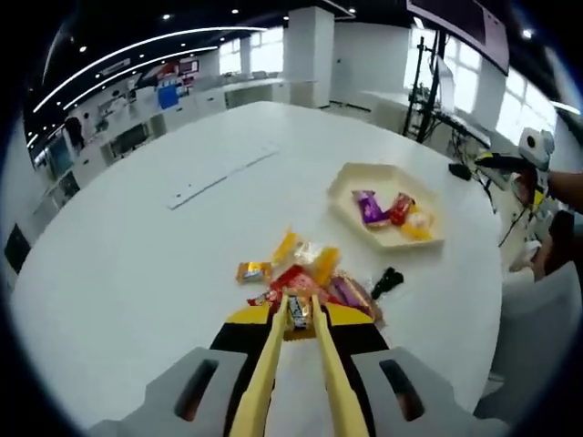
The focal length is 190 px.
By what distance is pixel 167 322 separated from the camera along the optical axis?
0.165 meters

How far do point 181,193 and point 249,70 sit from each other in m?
5.692

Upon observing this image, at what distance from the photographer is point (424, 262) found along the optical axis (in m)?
0.229

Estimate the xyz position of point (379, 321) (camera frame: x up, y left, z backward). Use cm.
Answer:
(-11.0, -9.0, -17.8)

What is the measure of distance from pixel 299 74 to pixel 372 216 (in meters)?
4.447

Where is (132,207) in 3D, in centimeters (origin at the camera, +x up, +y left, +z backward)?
(3.2, 36.4, -30.7)

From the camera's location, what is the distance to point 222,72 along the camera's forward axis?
3988 millimetres

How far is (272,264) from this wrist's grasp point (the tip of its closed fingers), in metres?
0.099

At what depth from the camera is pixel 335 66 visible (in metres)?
3.503

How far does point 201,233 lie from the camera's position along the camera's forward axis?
10.38 inches

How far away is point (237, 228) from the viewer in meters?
0.273

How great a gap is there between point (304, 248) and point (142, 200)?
37.2 cm

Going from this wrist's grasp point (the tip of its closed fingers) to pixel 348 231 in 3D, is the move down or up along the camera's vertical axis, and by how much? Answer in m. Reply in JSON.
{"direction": "up", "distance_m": 0.036}

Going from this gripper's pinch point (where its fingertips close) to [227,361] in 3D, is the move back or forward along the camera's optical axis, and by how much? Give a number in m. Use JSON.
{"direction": "back", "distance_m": 0.074}

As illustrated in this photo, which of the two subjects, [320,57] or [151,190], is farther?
[320,57]

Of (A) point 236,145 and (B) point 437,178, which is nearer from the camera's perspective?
(B) point 437,178

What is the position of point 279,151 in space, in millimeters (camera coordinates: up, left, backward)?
(173, 46, -451)

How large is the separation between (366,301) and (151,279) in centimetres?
27.4

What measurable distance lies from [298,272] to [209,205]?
203mm

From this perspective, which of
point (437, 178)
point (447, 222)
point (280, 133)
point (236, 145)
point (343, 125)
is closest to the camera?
point (447, 222)

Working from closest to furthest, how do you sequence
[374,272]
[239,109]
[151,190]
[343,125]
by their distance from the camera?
[374,272] → [151,190] → [343,125] → [239,109]

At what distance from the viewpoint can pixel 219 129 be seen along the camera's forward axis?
1.970ft

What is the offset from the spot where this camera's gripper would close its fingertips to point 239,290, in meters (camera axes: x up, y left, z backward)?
(-0.029, 0.065, -0.080)

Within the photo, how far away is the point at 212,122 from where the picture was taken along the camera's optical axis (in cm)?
68.9

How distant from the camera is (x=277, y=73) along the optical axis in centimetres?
377.1

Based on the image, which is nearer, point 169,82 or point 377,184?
point 377,184

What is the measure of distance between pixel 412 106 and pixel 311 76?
116.20 inches
